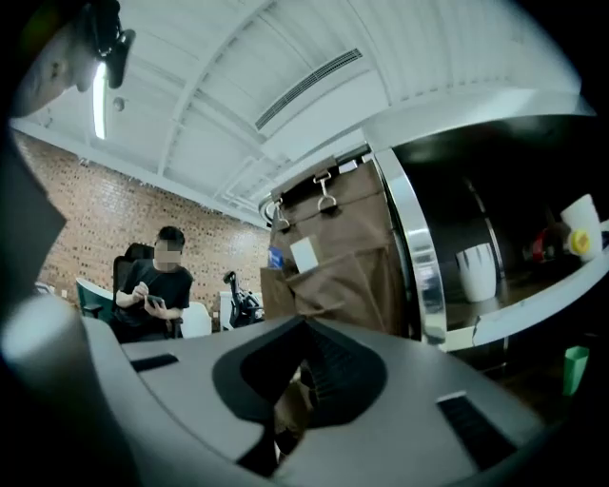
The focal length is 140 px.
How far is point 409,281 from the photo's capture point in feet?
0.453

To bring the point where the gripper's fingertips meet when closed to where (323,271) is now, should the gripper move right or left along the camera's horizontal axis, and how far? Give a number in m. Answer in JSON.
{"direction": "right", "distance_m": 0.027}

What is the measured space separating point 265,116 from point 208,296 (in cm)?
286.6

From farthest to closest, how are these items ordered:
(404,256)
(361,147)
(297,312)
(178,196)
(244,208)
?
1. (244,208)
2. (178,196)
3. (361,147)
4. (297,312)
5. (404,256)

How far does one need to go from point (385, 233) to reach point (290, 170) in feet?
7.660

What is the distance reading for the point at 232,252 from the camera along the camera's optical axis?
277.8 centimetres

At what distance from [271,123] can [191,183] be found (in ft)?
6.539

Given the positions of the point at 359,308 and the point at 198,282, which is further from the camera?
the point at 198,282

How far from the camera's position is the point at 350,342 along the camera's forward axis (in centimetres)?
6.7

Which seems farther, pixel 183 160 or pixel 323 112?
pixel 183 160

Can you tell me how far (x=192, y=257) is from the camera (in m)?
2.152

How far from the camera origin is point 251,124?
1522 mm

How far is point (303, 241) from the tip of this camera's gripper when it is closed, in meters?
0.079

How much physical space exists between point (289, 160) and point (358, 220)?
2.350 metres

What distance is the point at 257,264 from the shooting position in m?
3.181

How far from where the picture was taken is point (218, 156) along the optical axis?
1861 mm

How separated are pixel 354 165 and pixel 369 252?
0.167 m

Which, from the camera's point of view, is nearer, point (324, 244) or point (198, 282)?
point (324, 244)

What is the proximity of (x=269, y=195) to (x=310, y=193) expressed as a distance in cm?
10.7

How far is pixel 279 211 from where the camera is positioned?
0.287 meters

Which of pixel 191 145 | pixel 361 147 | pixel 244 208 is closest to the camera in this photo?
pixel 361 147

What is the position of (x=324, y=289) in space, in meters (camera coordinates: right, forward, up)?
(0.022, 0.142, -0.048)

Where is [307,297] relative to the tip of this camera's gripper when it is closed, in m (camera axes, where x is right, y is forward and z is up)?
(0.012, 0.051, -0.009)

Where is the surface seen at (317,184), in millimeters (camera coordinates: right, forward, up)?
(25, 249, 106)

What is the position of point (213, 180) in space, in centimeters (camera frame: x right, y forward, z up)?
(-166.7, 227.6, 115.4)

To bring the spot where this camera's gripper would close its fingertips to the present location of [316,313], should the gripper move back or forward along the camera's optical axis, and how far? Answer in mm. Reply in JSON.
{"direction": "forward", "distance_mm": 40}

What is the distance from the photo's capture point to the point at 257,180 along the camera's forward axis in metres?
2.460
